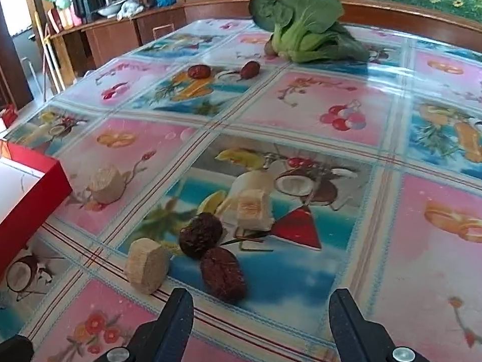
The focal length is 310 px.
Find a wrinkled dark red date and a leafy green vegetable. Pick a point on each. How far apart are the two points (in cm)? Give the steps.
Wrinkled dark red date: at (223, 279), depth ≈ 14.0 cm
Leafy green vegetable: at (302, 20), depth ≈ 31.0 cm
Offset across the image ≈ 26.5 cm
Depth offset = 31.0 - 14.0 = 17.0 cm
Distance = √(offset across the image² + depth offset²) = √(26.5² + 17.0²) = 31.5 cm
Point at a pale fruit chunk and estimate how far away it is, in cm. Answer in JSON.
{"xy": [145, 268], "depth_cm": 13.6}
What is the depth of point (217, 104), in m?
0.28
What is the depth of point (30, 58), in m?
2.77
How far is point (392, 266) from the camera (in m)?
0.15
